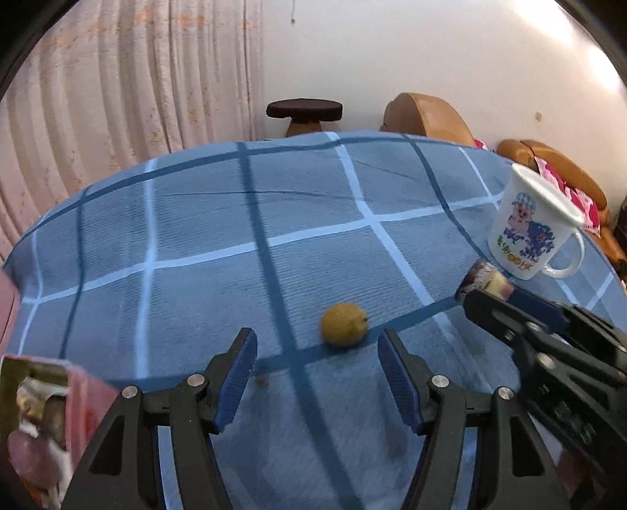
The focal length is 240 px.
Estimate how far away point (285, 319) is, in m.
0.16
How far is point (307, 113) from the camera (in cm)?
155.4
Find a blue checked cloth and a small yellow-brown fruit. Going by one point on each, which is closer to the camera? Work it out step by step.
Blue checked cloth: pixel (142, 277), depth: about 16.9 cm
Small yellow-brown fruit: pixel (345, 321), depth: about 13.5 cm
Depths: 13.5 < 16.9
Closer: small yellow-brown fruit
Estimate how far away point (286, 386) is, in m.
0.13
